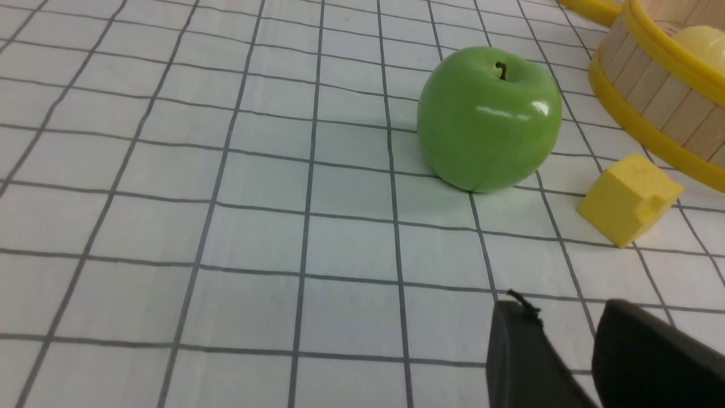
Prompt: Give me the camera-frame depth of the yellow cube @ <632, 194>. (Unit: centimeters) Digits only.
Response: 28.1

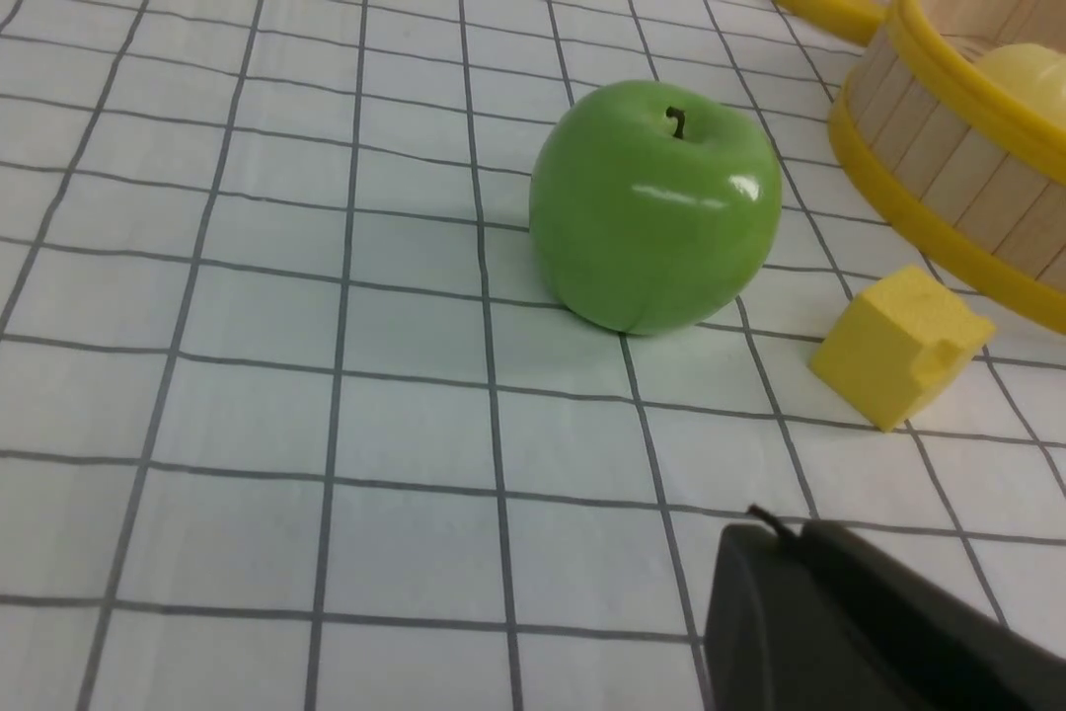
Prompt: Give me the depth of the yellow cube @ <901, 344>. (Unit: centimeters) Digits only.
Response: 28.2

